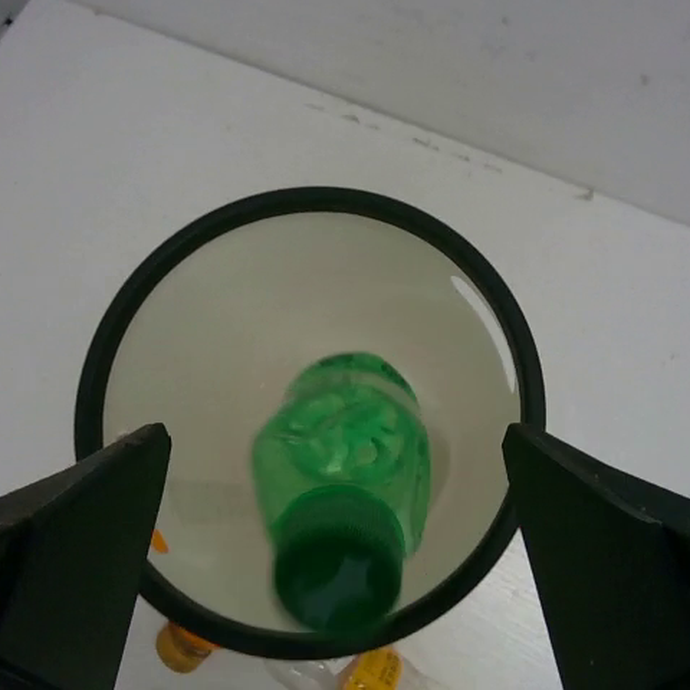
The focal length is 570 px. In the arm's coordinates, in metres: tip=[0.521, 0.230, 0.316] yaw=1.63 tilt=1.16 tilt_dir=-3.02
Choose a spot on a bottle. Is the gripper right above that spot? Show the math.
Bottle: at (183, 650)
Spot straight below the gripper: (388, 499)
Offset right in the picture: about -0.150 m
Offset up in the picture: about -0.106 m
Picture right, in the arm's axes = (cos(yaw), sin(yaw)) = (cos(1.63), sin(1.63)) = (-0.059, 0.998)
Picture up, in the arm's axes = (-sin(yaw), cos(yaw)) = (-0.998, -0.059)
Move = offset right * picture right + offset up * picture up = -0.150 * (-0.059, 0.998) + (-0.106) * (-0.998, -0.059) = (0.115, -0.143) m
New position = tip + move = (0.521, 0.230) + (0.115, -0.143) = (0.636, 0.087) m
Distance to move = sqrt(0.115^2 + (-0.143)^2) = 0.184 m
Lined up (within 0.02 m)? 0.184 >= 0.02, so no
